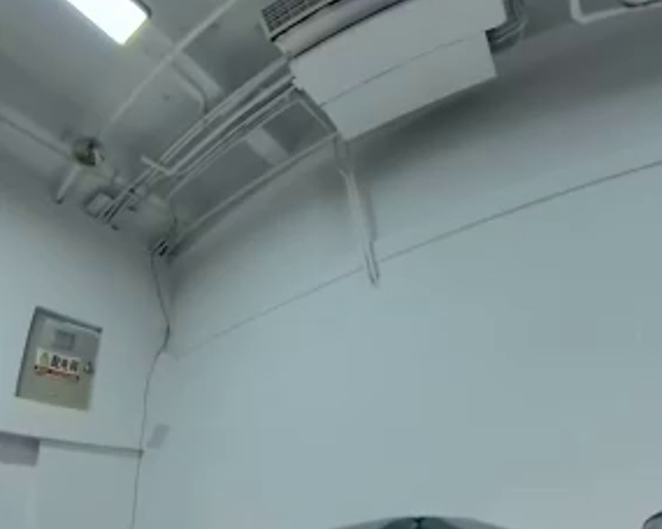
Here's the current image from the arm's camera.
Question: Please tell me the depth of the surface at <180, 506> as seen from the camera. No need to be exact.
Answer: 5 feet

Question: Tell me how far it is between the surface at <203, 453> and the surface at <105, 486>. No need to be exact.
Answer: 2 feet

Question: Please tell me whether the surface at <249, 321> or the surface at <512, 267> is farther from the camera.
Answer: The surface at <249, 321>

